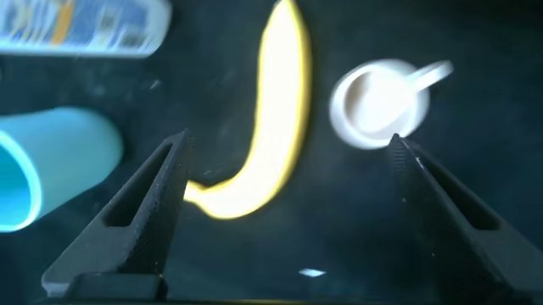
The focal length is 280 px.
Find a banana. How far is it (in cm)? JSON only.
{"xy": [267, 135], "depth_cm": 20.4}
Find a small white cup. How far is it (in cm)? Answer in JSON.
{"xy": [378, 101], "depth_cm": 20.5}
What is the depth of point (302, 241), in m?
0.259
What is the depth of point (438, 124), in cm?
21.0
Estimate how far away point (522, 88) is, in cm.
19.1
